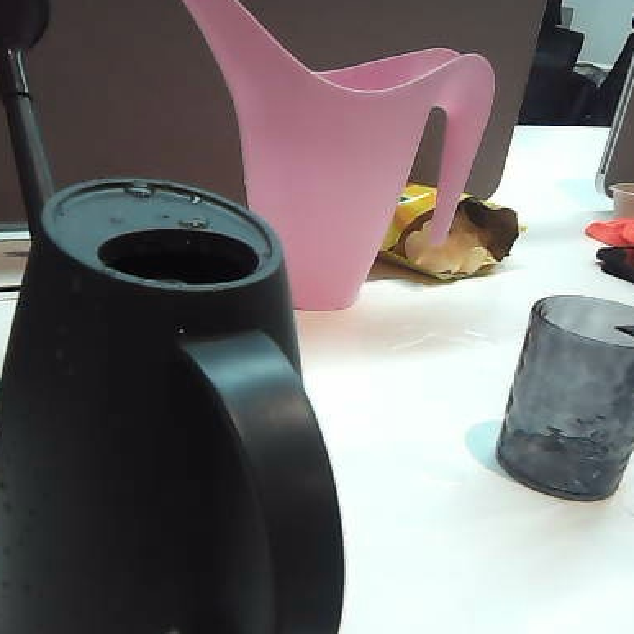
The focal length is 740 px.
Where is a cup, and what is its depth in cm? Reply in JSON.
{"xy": [593, 359], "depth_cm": 39.1}
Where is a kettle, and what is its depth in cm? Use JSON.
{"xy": [161, 498], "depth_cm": 22.4}
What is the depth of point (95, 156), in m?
0.731
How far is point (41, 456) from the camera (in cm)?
23.4
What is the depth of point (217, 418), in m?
0.218
